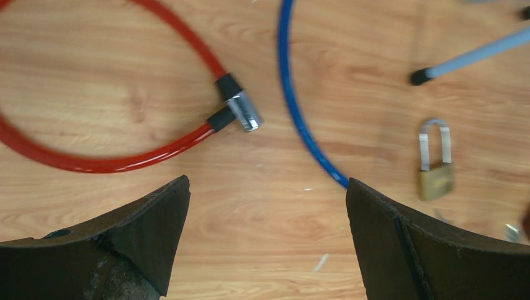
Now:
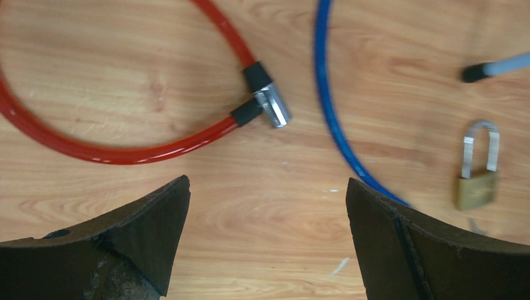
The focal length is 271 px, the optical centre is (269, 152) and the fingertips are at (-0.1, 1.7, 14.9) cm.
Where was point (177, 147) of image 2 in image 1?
[158, 154]
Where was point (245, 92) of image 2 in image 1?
[219, 101]
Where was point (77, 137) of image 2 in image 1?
[61, 150]
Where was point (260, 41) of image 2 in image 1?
[230, 56]
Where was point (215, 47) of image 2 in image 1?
[189, 63]
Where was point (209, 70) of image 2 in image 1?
[184, 83]
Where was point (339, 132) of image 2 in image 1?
[308, 134]
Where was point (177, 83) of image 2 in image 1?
[155, 96]
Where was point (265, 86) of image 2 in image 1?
[236, 94]
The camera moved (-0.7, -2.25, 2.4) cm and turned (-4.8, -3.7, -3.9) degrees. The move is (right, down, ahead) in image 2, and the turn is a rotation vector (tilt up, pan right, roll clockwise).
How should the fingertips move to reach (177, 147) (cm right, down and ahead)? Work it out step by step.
In image 1: (158, 154)
Lens distortion: small
Without the rotation = (158, 154) rotated by (4.8, 3.7, 3.9) degrees = (178, 125)
Parallax in y = 125 − 147 = -22 px
Pixels from centre = 125 − 152 = -27 px
Depth = (focal length × move down − pixels from centre × move ahead) / parallax = (271 × (-2.25) − (-27) × 2.4) / (-22) = (-609.75 − (-64.8)) / (-22) = -544.95 / (-22) = 24.8 cm
Right of the camera = (x − centre x) × depth / focal length = (177 − 269) × 24.8 / 271 = -8.4 cm
Down from the camera = (y − centre y) × depth / focal length = (147 − 152) × 24.8 / 271 = -0.5 cm
From the fingertips = (right, down, depth) − fingertips = (-8.4, -0.5, 24.8) − (-0.1, 1.7, 14.9) = (-8.3, -2.2, 9.9) cm
Would closing now pinch that exact spot? no
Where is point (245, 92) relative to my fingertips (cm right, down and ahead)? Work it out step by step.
In image 1: (219, 101)
Lens distortion: small
Without the rotation = (219, 101) rotated by (4.8, 3.7, 3.9) degrees = (240, 75)
Parallax in y = 75 − 92 = -17 px
Pixels from centre = 75 − 152 = -77 px
Depth = (focal length × move down − pixels from centre × move ahead) / parallax = (271 × (-2.25) − (-77) × 2.4) / (-17) = (-609.75 − (-184.8)) / (-17) = -424.95 / (-17) = 25.0 cm
Right of the camera = (x − centre x) × depth / focal length = (245 − 269) × 25.0 / 271 = -2.2 cm
Down from the camera = (y − centre y) × depth / focal length = (92 − 152) × 25.0 / 271 = -5.5 cm
From the fingertips = (right, down, depth) − fingertips = (-2.2, -5.5, 25.0) − (-0.1, 1.7, 14.9) = (-2.1, -7.2, 10.1) cm
Would closing now pinch that exact spot? no
